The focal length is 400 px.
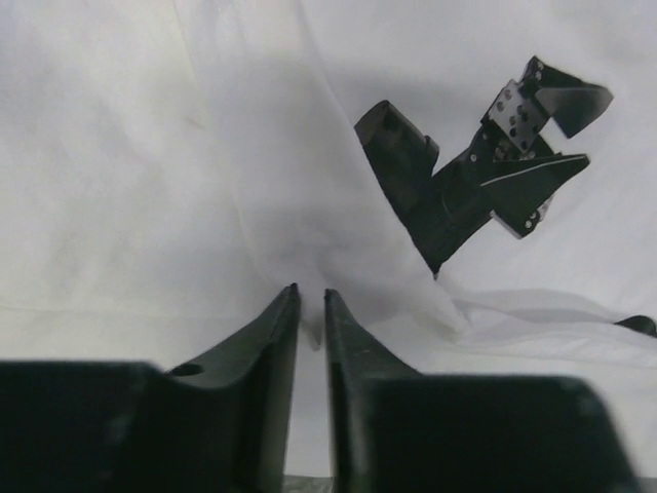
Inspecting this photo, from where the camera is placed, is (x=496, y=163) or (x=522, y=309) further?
(x=522, y=309)

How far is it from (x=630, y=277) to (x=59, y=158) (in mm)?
290

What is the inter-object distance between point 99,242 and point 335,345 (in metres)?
0.098

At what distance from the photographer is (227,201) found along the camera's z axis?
5.82 inches

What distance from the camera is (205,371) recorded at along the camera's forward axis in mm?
73

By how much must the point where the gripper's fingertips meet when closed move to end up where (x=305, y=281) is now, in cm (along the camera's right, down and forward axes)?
(-0.3, -0.4, 1.4)

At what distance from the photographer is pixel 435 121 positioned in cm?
16.5

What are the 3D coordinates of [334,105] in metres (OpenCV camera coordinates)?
(0.003, -0.052, 0.146)

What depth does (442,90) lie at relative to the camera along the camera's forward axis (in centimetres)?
16.2

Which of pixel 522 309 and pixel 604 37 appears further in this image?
pixel 522 309

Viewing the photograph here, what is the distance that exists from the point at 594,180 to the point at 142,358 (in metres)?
0.228

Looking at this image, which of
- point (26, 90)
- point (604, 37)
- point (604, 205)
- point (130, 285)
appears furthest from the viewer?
point (604, 205)

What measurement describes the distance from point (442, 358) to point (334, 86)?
138mm

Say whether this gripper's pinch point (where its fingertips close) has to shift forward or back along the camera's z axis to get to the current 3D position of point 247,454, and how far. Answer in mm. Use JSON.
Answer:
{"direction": "back", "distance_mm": 84}

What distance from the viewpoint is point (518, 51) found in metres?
0.167

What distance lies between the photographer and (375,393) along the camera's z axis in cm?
3.2

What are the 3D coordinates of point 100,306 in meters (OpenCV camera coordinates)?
(-0.084, 0.021, 0.147)

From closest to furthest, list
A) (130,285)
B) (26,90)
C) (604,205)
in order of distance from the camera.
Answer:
(26,90) → (130,285) → (604,205)

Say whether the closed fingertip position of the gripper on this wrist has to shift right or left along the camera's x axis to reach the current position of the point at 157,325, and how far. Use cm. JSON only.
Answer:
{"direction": "left", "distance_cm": 6.0}

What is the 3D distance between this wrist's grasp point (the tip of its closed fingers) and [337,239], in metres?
0.026

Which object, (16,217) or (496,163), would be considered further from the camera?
(496,163)

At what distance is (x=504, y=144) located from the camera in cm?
17.6

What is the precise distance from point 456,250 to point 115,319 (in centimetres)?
14.7

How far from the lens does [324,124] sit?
5.77 inches

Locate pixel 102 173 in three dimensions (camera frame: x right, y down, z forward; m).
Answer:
(-0.075, -0.026, 0.134)

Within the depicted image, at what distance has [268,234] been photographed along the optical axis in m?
0.154
